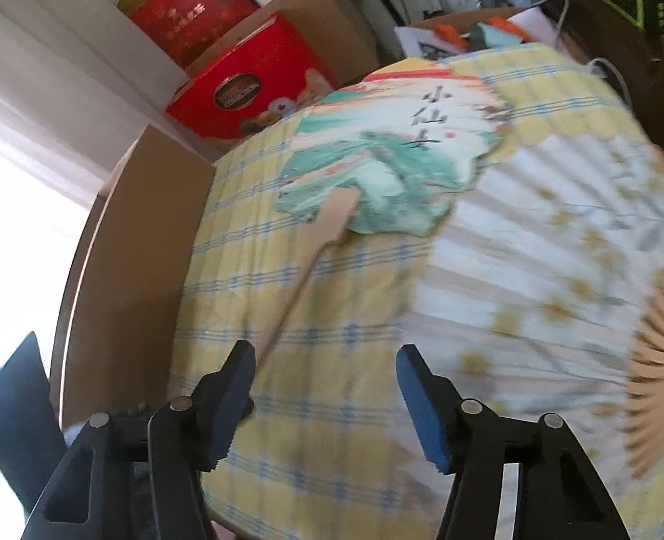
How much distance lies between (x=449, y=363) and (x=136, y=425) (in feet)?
0.46

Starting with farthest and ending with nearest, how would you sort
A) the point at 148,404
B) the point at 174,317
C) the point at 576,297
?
the point at 174,317 → the point at 148,404 → the point at 576,297

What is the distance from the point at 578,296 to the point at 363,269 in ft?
0.43

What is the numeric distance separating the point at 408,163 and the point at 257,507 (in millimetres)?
276

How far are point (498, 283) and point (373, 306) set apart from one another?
0.07m

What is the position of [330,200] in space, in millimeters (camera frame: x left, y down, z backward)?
(1, -54, -224)

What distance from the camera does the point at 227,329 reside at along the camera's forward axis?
0.784 ft

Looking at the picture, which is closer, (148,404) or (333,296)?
(333,296)

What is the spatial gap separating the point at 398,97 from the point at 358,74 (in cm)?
45.0

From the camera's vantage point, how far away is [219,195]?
32.4cm

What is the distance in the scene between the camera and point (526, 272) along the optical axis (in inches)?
5.16

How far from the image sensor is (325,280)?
0.20 m

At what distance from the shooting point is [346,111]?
250 mm

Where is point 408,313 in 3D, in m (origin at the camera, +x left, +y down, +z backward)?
(-0.044, 0.025, -0.164)

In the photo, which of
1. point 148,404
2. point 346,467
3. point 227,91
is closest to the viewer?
point 346,467

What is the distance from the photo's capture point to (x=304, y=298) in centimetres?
20.8

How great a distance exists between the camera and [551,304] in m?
0.12

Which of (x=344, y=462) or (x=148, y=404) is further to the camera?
(x=148, y=404)

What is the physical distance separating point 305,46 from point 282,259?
0.48 meters

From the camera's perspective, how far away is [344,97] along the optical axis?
260 millimetres

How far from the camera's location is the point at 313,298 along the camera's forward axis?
204mm

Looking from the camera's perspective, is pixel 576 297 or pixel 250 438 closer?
pixel 576 297

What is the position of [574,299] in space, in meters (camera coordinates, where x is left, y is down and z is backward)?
(-0.121, 0.015, -0.111)
